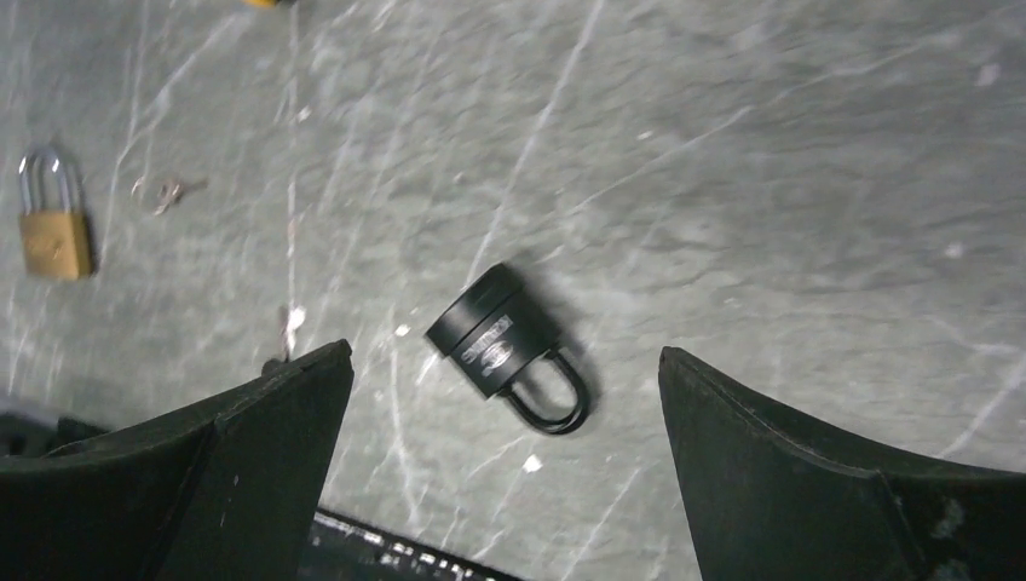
In Hebrew reading order, which of the shackle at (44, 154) or the black padlock at (493, 332) would be read first?
the black padlock

If the shackle is tapped gently on its right side as the camera sees it, so it shifts a bit, are the black padlock at (493, 332) and the shackle further apart or closer together afterwards?
further apart

A rangefinder aimed at the shackle accidentally measured the black padlock at (493, 332) instead. Is the resulting reading for the shackle too high or too low?
too low

